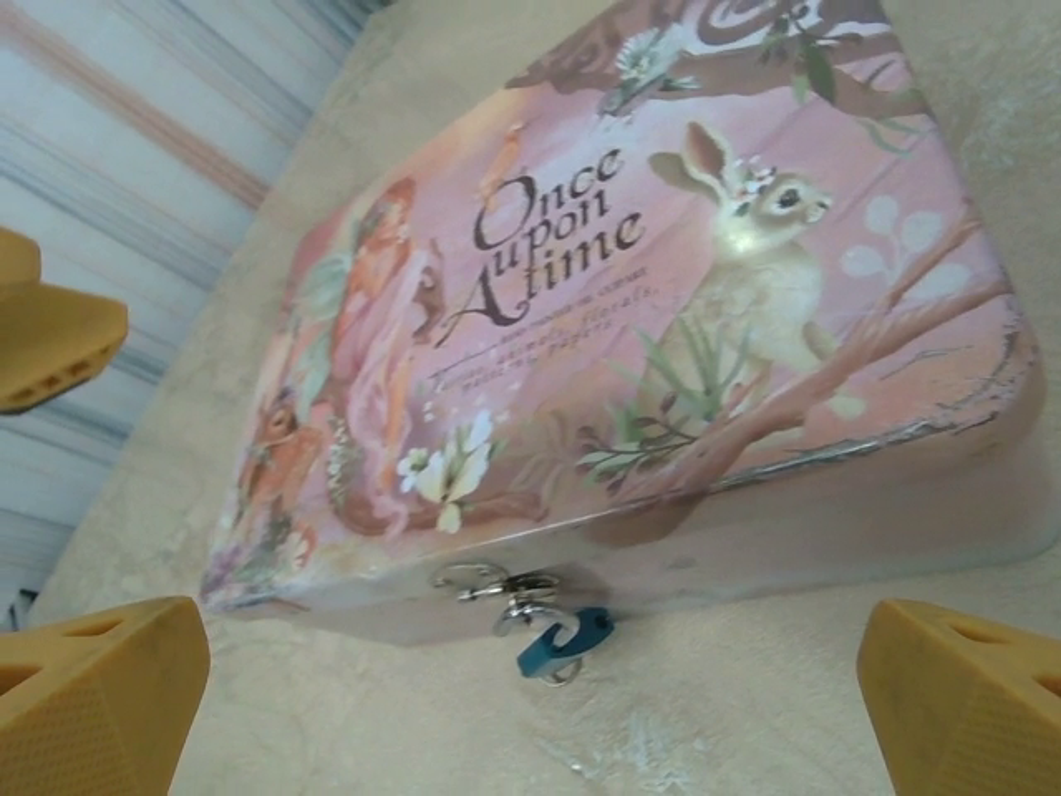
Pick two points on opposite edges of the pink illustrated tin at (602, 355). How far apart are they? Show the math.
True size ~ 19.2 cm
Edges: (557, 45), (640, 613)
Apparent size = sqrt((640 - 557)**2 + (613 - 45)**2) = 574 px
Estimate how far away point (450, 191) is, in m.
0.234
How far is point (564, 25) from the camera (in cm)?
41.9
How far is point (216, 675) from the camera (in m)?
0.355
